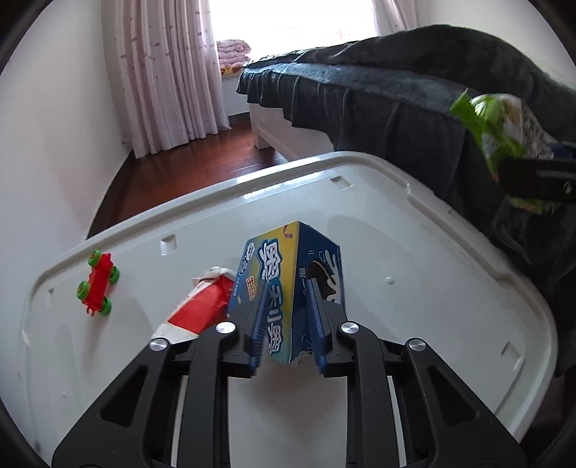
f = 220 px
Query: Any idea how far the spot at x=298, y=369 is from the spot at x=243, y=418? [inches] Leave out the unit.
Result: 2.1
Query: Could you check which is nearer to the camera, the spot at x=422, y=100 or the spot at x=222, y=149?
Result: spot at x=422, y=100
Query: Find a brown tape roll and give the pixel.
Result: Not in view
